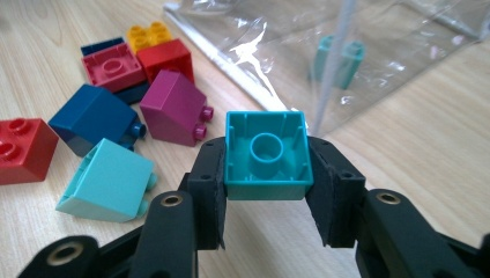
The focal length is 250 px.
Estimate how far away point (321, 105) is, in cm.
14.1
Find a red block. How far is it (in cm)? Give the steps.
Position in the image: (22, 148)
Edges: (29, 118), (29, 182)
Size in pixels = 182 - 118 = 64 px
Real size ≈ 3.5 cm
Distance = focal length * real size / size in pixels = 250 * 3.5 / 64 = 13.7 cm
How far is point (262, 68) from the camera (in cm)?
20.7
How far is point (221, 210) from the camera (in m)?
0.080
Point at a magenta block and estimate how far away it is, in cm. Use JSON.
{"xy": [173, 108], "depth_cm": 14.3}
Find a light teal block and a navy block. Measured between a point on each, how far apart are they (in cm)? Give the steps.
Light teal block: pixel (109, 183), depth ≈ 11.4 cm
Navy block: pixel (91, 118), depth ≈ 13.4 cm
Gap in the image plane ≈ 3.7 cm
Depth gap = 13.4 - 11.4 = 2.0 cm
Distance = sqrt(gap in the image plane^2 + depth gap^2) = sqrt(3.7^2 + 2.0^2) = 4.2 cm
